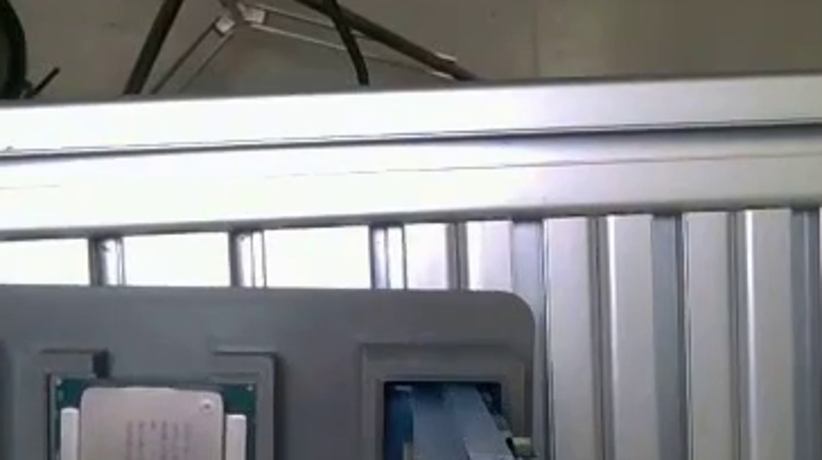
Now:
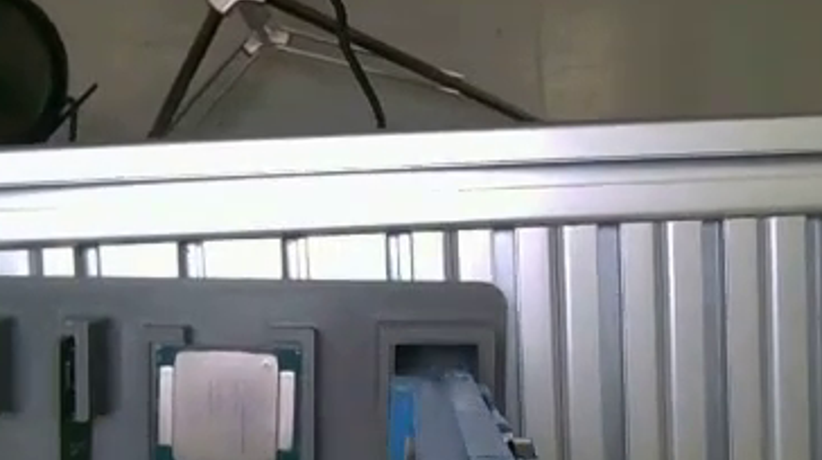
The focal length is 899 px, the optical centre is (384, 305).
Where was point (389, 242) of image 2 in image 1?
[374, 238]
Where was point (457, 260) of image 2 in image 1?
[465, 263]
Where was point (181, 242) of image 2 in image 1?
[95, 237]
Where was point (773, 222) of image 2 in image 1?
out of view
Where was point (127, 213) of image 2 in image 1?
[21, 198]
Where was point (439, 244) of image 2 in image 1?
[441, 241]
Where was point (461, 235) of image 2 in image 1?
[471, 229]
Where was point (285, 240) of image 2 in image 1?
[235, 234]
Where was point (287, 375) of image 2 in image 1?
[236, 420]
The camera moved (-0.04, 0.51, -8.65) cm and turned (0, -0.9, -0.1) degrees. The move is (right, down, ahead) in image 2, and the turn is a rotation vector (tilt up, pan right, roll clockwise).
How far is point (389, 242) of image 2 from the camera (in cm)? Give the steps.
In image 1: (374, 238)
Lens distortion: small
Corrected for the turn = (374, 238) rotated by (0, 0.9, 0.1) degrees = (388, 238)
Disparity in y = 238 − 242 = -4 px, too small to triangulate
Depth ≈ 33.9 cm
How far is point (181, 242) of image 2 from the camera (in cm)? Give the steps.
In image 1: (95, 237)
Lens distortion: small
Corrected for the turn = (95, 237) rotated by (0, 0.9, 0.1) degrees = (111, 237)
Disparity in x = 111 − 181 = -70 px
Pixels from centre = 111 − 384 = -273 px
Depth = (focal length × move right − pixels from centre × move ahead) / disparity = (899 × (-0.04) − (-273) × (-8.65)) / (-70) = (-35.96 − 2361.45) / (-70) = -2397.41 / (-70) = 34.2 cm
